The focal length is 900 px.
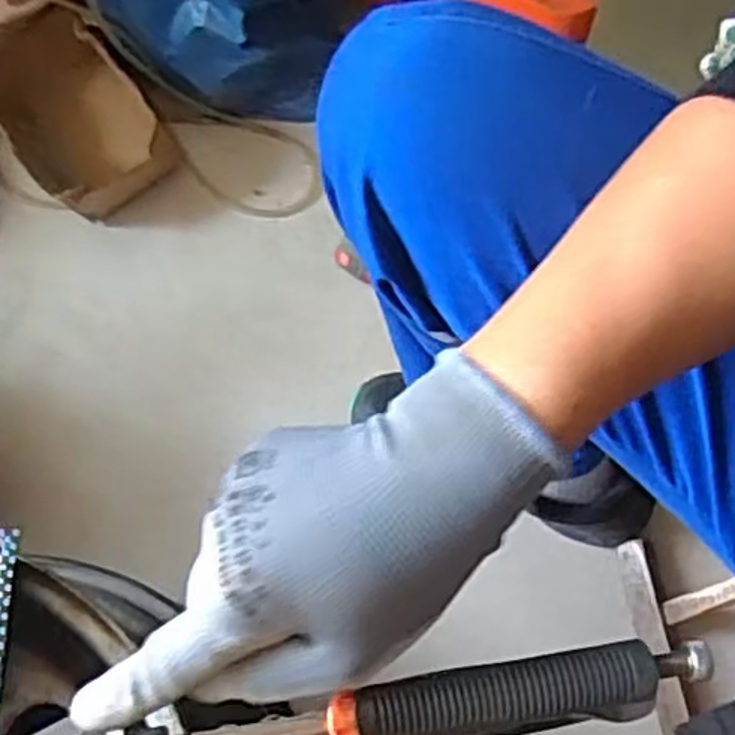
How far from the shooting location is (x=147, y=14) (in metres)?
0.858

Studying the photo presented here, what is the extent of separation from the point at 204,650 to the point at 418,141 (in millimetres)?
235

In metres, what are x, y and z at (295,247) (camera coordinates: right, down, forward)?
(-0.066, -0.108, 0.878)

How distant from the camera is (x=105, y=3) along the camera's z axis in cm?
87.6

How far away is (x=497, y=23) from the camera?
0.412m

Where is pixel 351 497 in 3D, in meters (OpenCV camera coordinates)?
(-0.005, 0.043, 0.289)

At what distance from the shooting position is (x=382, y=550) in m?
0.285

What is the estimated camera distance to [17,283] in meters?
0.903

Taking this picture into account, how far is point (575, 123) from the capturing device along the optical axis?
0.407m

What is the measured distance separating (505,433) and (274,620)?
9.5 cm

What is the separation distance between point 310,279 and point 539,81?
0.478 meters

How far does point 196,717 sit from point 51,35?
0.754 m

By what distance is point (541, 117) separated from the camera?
408 mm

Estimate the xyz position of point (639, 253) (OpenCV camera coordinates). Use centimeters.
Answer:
(9.3, -3.7, 30.8)

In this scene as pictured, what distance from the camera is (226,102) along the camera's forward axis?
0.945 metres

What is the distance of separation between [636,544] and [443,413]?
21.47 inches

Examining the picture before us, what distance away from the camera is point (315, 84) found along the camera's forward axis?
3.086 ft
